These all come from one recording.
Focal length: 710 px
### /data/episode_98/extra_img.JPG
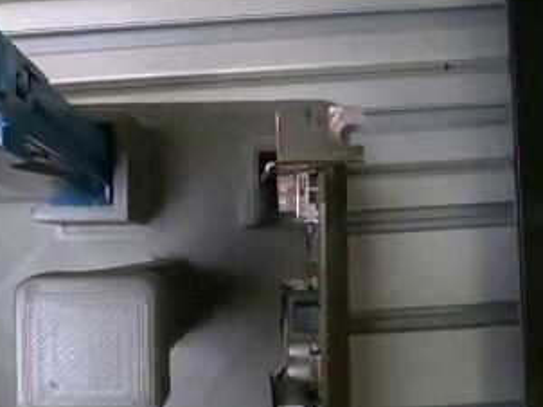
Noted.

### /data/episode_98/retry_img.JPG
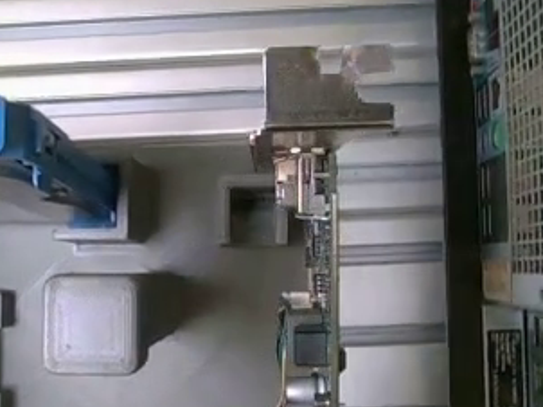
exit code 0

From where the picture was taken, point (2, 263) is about 336mm away.
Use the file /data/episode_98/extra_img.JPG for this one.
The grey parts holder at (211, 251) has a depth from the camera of 270mm.
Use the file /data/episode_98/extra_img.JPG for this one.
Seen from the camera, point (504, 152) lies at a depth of 278mm.
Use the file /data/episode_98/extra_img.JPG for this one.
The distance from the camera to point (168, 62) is 279mm.
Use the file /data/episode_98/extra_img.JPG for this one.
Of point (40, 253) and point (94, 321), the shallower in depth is point (94, 321).
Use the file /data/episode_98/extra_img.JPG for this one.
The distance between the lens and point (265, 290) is 270mm.
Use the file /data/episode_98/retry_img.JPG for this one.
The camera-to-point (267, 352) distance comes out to 332mm.
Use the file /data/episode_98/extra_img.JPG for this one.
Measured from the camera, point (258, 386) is 268mm away.
